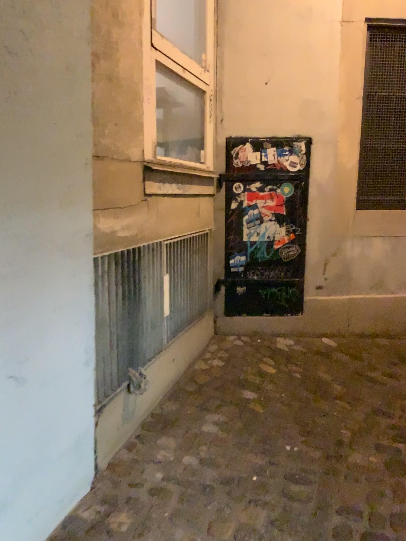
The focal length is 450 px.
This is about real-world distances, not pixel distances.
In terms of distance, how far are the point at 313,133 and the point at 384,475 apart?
7.06 ft

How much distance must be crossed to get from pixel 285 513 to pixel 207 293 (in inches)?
65.3

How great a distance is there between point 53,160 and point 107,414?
3.48ft

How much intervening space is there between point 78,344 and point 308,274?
2045mm

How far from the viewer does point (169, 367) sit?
8.29ft

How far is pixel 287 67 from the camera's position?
300cm

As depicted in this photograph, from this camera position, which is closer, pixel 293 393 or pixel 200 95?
pixel 293 393

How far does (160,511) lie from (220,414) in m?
0.70

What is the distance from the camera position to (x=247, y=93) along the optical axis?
9.89ft

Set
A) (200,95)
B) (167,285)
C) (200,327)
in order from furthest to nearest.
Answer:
(200,327) → (200,95) → (167,285)

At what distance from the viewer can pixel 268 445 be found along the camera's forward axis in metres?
2.06

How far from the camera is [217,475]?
6.11ft

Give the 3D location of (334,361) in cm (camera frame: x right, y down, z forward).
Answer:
(86, 63, 295)

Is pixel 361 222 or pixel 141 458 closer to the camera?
pixel 141 458

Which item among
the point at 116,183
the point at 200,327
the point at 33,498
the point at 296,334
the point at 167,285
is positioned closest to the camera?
the point at 33,498

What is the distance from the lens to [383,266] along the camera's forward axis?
3270mm

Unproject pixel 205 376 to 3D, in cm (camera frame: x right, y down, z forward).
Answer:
(2, 67, 270)

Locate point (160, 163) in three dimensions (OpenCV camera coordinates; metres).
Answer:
(-0.21, -0.52, 2.29)

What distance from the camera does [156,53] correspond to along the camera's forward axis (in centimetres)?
219

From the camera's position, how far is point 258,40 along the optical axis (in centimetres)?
296

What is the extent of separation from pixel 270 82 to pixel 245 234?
103cm

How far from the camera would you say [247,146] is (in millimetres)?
3070

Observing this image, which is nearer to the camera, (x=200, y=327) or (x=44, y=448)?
(x=44, y=448)
